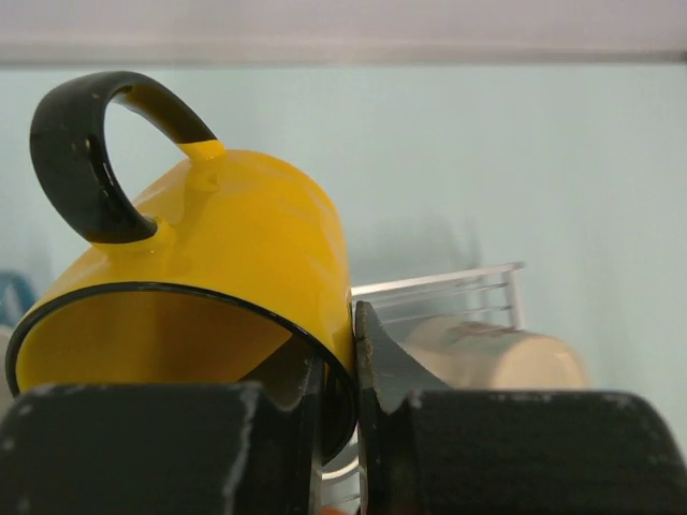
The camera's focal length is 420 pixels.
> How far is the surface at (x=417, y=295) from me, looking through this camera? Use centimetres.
45 centimetres
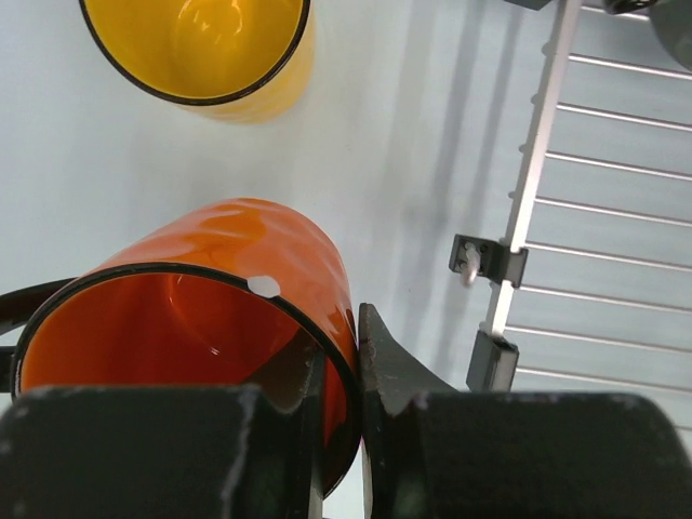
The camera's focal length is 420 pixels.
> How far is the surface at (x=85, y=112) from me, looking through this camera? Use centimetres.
24 centimetres
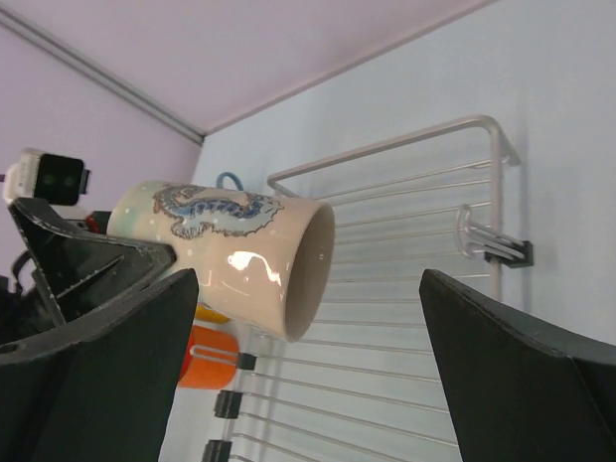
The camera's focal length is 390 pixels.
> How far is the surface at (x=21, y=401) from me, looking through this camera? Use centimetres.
6 centimetres
